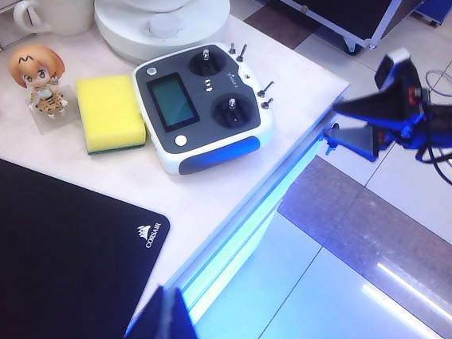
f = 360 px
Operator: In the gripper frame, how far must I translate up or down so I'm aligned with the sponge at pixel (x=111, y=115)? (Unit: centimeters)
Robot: 9.9 down
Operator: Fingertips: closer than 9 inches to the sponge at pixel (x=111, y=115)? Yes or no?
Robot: No.
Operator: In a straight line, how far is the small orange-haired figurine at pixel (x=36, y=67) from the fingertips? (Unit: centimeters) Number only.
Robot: 38.1
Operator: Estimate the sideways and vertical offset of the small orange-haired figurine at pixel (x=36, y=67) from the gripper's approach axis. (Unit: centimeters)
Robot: 18.1 left, 3.8 down
